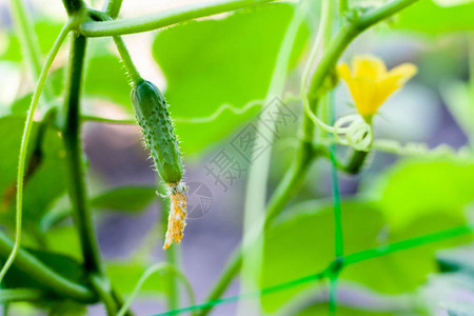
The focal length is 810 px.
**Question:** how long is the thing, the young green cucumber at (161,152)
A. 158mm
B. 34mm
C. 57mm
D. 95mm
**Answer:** C. 57mm

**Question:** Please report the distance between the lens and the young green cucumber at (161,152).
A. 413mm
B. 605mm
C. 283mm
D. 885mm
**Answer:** C. 283mm

